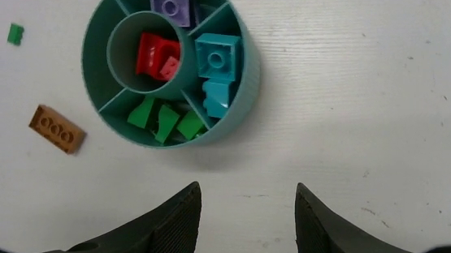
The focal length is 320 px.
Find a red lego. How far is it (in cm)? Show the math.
Pixel: (156, 53)
Opposite edges: (154, 77), (162, 38)
Size in pixels = sqrt((162 - 154)^2 + (77 - 38)^2) = 40 px
Real size ≈ 3.2 cm
Depth = focal length * real size / size in pixels = 320 * 3.2 / 40 = 25.6 cm
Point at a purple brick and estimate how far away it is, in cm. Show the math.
Pixel: (171, 2)
Opposite edges: (151, 7), (188, 7)
Size in pixels = 188 - 151 = 37 px
Real size ≈ 3.3 cm
Depth = focal length * real size / size in pixels = 320 * 3.3 / 37 = 28.5 cm
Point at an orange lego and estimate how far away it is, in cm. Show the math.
Pixel: (53, 126)
Opposite edges: (34, 113), (80, 145)
Size in pixels = sqrt((80 - 34)^2 + (145 - 113)^2) = 56 px
Real size ≈ 7.1 cm
Depth = focal length * real size / size in pixels = 320 * 7.1 / 56 = 40.6 cm
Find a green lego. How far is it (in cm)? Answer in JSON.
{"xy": [15, 36], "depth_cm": 38.6}
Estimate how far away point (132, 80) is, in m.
0.259
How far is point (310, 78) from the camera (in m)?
0.336
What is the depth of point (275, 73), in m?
0.342
